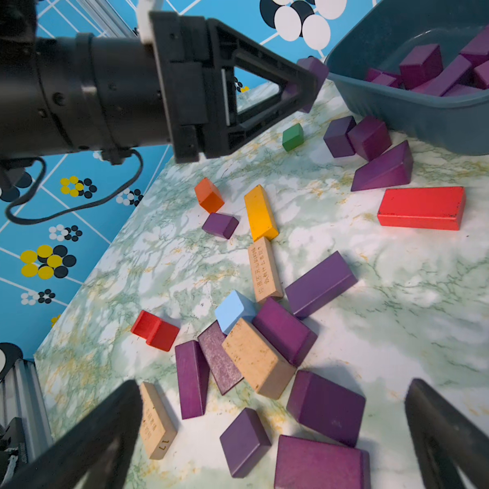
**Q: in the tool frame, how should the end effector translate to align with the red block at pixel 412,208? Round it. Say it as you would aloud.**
right five inches; up zero inches

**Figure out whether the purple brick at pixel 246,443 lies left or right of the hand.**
left

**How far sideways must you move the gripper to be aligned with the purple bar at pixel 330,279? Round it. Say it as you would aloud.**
right two inches

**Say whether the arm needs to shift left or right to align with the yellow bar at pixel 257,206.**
left

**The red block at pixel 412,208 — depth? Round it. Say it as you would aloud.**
nine inches

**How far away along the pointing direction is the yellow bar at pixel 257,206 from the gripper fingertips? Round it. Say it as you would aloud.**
eleven inches

